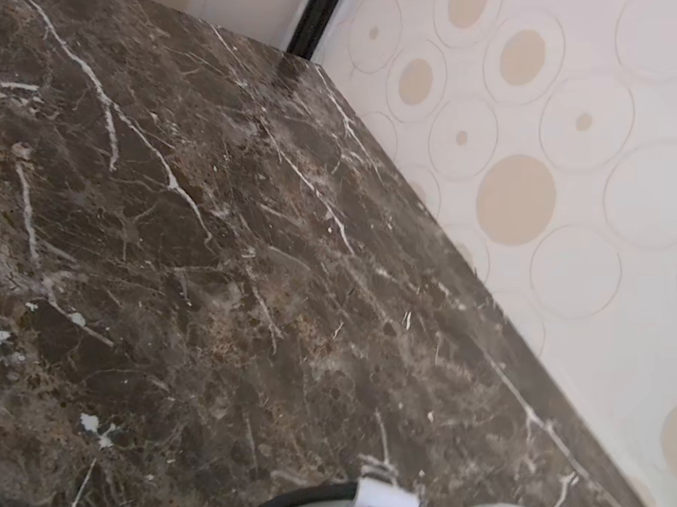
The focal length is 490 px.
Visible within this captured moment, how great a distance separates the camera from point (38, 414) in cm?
25.0

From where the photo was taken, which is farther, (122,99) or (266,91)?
(266,91)

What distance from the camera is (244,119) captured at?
57.4 cm

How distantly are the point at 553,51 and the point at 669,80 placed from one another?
0.437ft

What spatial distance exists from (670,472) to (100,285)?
0.560 metres

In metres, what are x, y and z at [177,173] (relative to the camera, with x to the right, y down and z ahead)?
(-0.135, -0.061, 0.443)

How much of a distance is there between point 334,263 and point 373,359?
0.344 feet

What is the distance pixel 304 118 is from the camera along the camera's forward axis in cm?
66.5

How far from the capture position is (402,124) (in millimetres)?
733

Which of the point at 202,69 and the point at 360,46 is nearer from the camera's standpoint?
the point at 202,69

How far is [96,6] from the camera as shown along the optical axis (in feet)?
1.854

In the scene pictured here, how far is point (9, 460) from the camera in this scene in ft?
0.754

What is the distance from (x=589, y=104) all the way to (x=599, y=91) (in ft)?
0.051

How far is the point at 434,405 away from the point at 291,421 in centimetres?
14.6

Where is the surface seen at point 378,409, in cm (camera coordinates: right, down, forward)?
(3.3, 11.5, 37.3)

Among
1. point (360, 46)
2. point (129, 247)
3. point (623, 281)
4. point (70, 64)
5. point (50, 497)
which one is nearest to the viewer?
point (50, 497)

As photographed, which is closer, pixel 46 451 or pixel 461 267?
pixel 46 451

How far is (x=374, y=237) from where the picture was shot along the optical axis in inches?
21.80

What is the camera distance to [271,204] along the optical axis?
488mm

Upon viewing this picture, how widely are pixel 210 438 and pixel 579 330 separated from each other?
17.49 inches

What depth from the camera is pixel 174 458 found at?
26.8 cm

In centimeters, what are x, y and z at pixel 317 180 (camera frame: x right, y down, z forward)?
(-2.1, -7.3, 56.9)

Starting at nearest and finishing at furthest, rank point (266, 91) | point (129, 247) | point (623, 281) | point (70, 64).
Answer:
point (129, 247) < point (70, 64) < point (623, 281) < point (266, 91)
